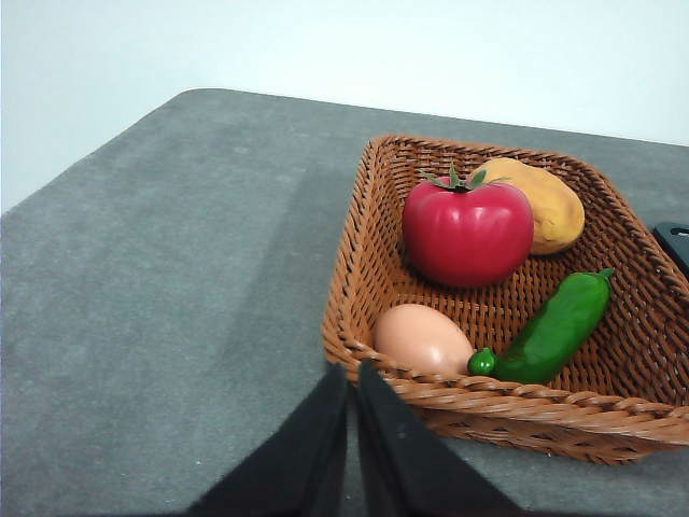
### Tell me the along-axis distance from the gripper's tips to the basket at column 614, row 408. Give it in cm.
Roughly 5.8 centimeters.

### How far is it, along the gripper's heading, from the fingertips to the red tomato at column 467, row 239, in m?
Roughly 0.179 meters.

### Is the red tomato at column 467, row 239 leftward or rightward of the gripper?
Right.

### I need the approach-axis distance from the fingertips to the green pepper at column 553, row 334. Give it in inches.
Roughly 5.2 inches.

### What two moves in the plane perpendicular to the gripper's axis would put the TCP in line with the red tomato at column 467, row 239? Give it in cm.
Right 6.9 centimeters; down 2.3 centimeters.

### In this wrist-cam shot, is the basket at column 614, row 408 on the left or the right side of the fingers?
Right.

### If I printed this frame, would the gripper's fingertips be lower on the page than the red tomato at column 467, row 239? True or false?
True.

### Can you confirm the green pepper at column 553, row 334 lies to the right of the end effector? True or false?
True.

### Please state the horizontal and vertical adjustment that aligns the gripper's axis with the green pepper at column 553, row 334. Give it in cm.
Right 10.9 centimeters; down 6.2 centimeters.

